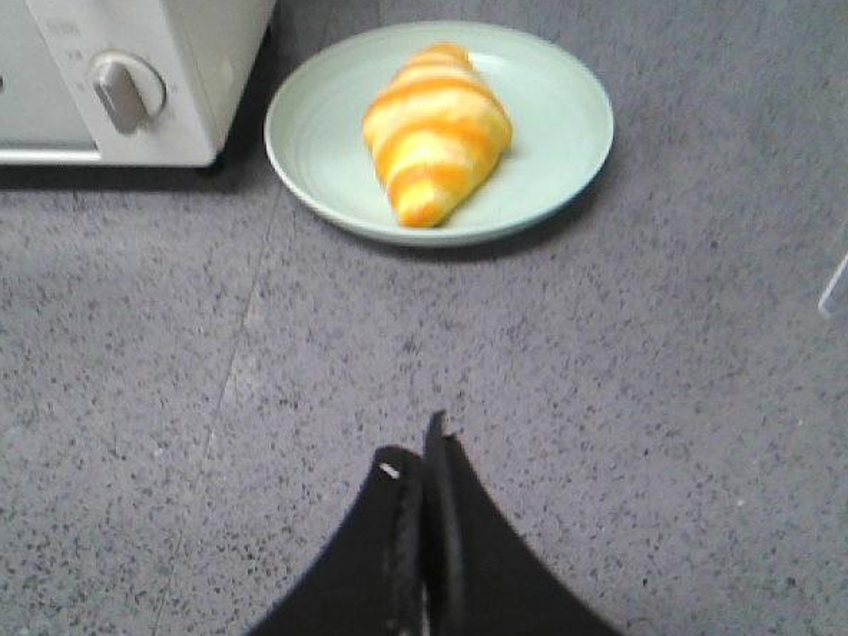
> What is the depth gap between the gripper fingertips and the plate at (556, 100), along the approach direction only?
0.349 meters
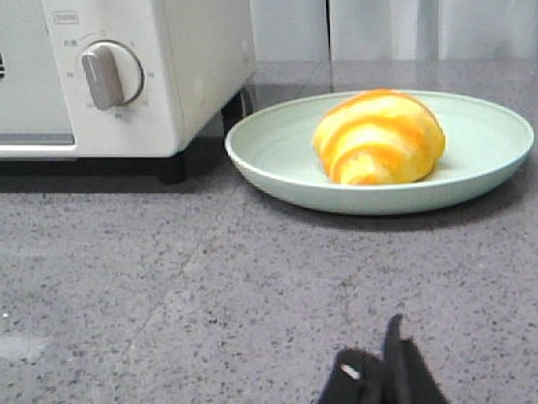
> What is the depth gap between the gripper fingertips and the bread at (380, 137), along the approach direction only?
0.277 meters
